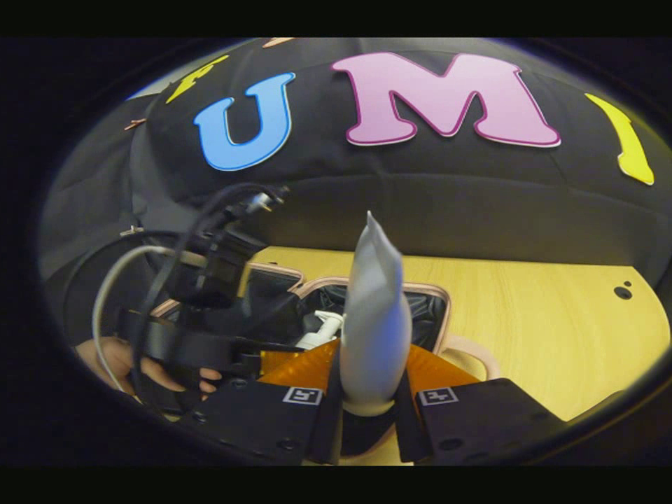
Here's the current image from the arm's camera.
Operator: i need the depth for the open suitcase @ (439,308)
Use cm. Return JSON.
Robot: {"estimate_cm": 25.1}
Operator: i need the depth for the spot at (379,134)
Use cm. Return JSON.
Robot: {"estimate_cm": 30.0}
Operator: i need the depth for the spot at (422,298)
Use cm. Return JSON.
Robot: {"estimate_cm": 27.1}
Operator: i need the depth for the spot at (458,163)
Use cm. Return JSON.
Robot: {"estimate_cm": 27.4}
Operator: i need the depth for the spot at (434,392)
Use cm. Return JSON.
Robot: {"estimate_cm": 5.8}
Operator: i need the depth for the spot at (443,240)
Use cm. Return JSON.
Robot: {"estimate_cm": 39.5}
